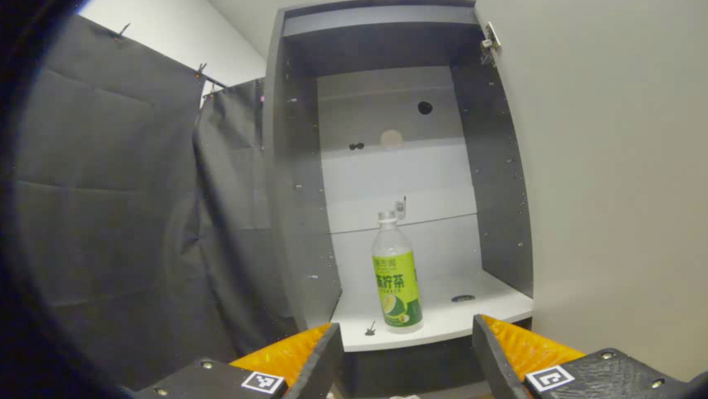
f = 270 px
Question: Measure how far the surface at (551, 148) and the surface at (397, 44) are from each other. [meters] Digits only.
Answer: 0.399

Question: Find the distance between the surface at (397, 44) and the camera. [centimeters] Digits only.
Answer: 46.6

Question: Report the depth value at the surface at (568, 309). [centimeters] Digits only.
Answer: 25.1

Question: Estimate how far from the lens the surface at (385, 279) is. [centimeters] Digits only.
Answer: 37.5

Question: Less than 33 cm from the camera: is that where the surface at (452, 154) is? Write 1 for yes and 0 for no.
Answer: 0

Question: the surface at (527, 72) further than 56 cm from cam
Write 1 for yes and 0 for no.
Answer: 0

